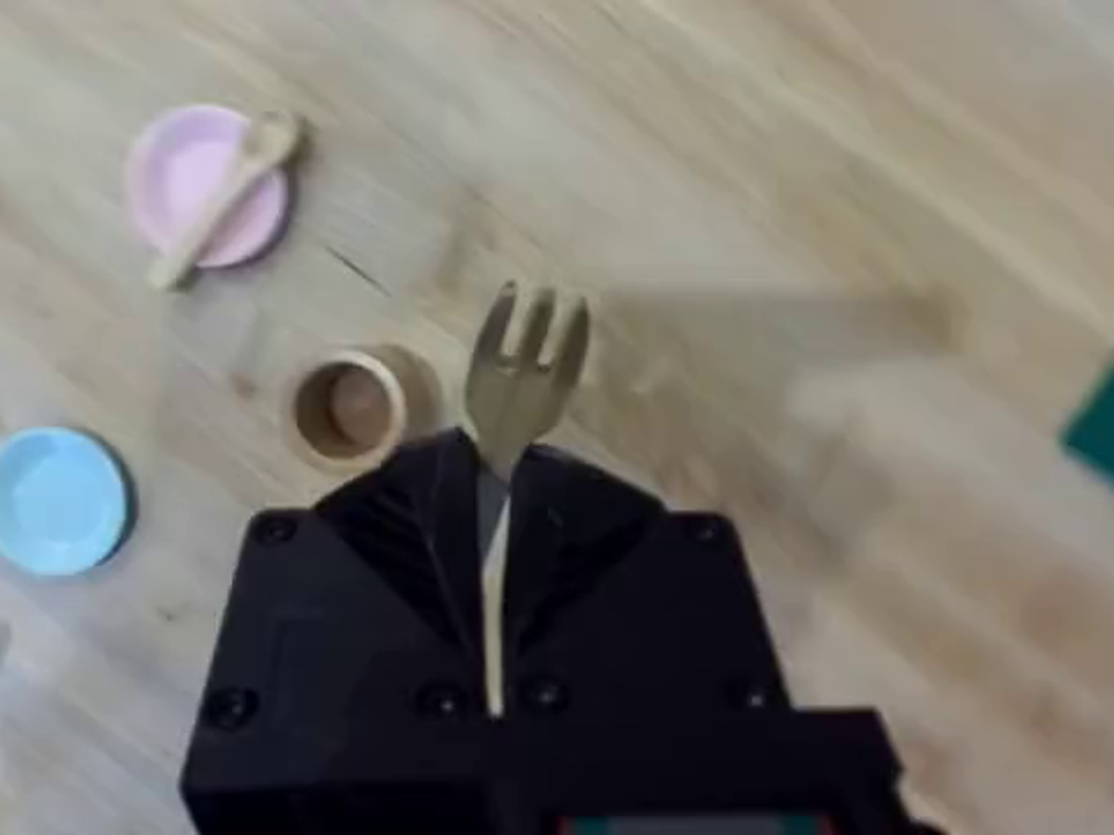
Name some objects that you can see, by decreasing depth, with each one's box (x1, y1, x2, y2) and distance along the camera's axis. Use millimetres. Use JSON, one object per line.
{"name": "pink plate", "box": [125, 104, 288, 267], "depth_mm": 427}
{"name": "wooden cup", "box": [285, 346, 436, 473], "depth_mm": 415}
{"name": "wooden spoon", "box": [149, 111, 304, 290], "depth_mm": 411}

